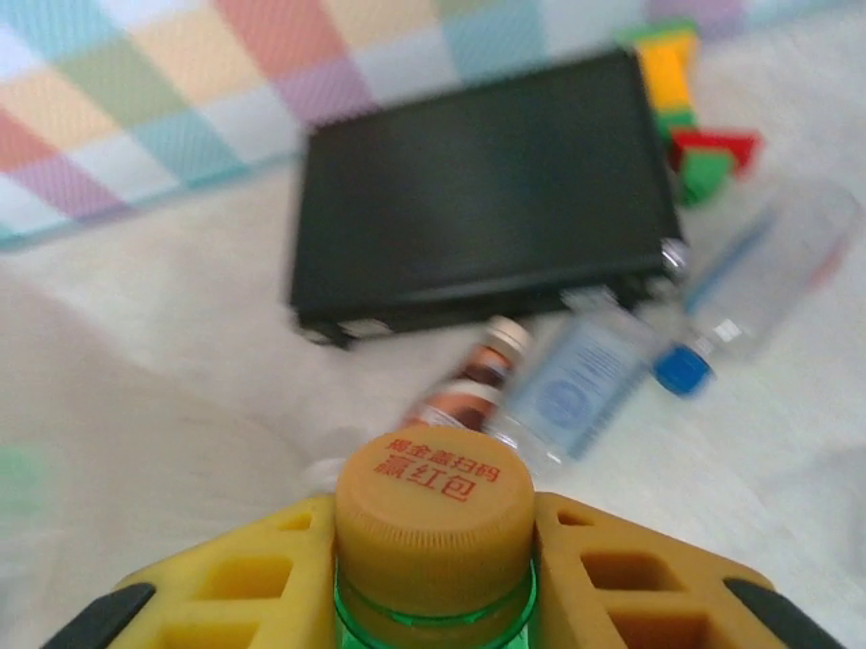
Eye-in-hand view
- Please report the distance between the lens and the yellow cap.
- 0.072 m.
- Before I do anything, I need to know how wide the yellow cap is.
- 0.028 m.
- So how long's the black box?
- 0.283 m.
- how far the black box at (504,196) from the brown bottle at (464,399)
- 0.153 m.
- How far is the black box from me, looking through this camera?
- 0.394 m.
